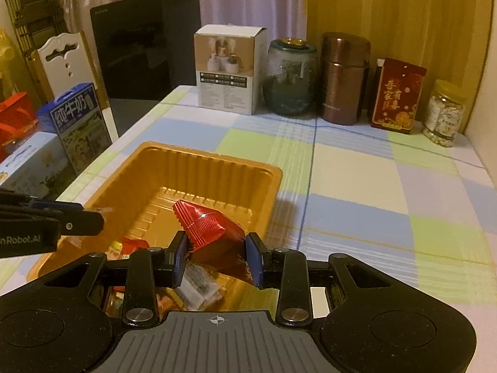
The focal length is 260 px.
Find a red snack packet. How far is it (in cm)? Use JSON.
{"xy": [216, 239], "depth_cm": 12.6}
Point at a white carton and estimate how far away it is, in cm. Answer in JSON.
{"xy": [230, 53], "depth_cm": 50.5}
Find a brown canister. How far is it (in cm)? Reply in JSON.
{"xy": [346, 53], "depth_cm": 45.2}
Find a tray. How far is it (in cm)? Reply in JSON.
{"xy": [159, 174], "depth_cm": 39.9}
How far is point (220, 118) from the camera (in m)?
0.573
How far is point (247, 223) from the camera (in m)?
0.351
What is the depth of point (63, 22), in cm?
165.2
